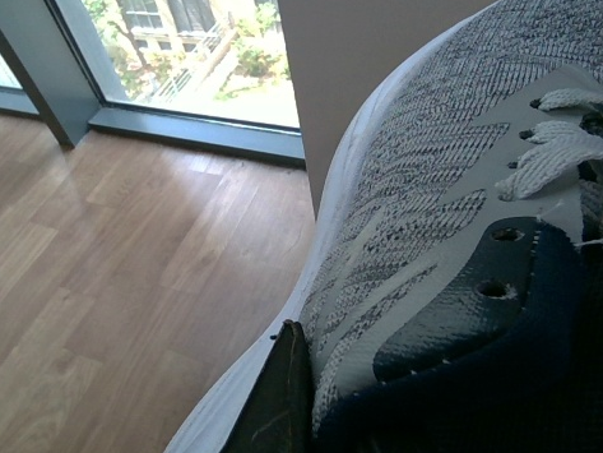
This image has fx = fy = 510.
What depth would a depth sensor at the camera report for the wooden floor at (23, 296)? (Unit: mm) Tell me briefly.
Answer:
Roughly 1103 mm.
